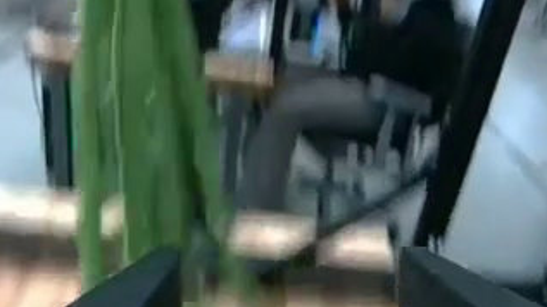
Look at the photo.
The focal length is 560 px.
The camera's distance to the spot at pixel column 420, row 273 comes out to 0.09 metres.
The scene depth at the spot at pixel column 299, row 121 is 2.15 metres.
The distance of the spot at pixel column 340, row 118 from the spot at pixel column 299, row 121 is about 0.16 metres.
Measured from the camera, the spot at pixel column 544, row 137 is 4.04 metres away.
